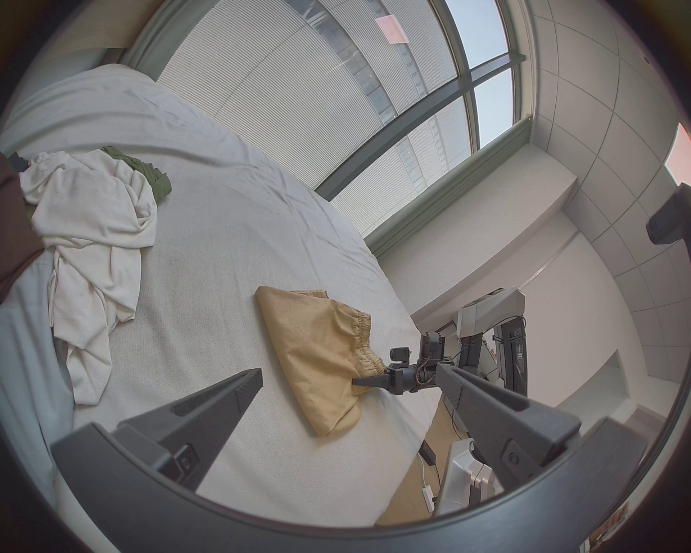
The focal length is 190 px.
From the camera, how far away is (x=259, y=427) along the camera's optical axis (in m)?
0.177

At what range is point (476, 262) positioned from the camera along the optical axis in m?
1.700

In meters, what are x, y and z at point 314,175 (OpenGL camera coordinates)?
(-0.243, 0.790, -1.328)

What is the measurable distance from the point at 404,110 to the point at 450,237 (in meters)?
1.344

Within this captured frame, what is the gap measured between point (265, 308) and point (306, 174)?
1.308 metres

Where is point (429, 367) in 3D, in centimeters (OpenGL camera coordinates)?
(17.1, -18.3, -34.0)

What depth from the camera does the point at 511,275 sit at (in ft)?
6.530

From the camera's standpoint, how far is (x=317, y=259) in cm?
59.5

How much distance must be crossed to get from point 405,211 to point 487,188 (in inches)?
43.34

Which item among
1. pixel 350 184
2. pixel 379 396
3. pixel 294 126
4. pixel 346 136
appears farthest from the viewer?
pixel 350 184

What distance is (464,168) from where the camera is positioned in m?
1.557

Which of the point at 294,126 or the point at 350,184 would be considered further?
the point at 350,184

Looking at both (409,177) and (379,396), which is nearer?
(379,396)

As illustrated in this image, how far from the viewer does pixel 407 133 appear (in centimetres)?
116.0

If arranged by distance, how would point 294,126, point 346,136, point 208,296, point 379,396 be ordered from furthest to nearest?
point 346,136
point 294,126
point 379,396
point 208,296

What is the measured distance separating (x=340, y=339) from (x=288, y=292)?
0.488 feet

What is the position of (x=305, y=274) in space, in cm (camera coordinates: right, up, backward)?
(-10.6, 0.6, -48.2)

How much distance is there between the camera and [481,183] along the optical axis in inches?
69.18

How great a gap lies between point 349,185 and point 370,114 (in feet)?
1.881

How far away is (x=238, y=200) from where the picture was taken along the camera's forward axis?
42.3 cm

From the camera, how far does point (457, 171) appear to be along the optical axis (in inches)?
62.23

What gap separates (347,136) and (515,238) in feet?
6.302
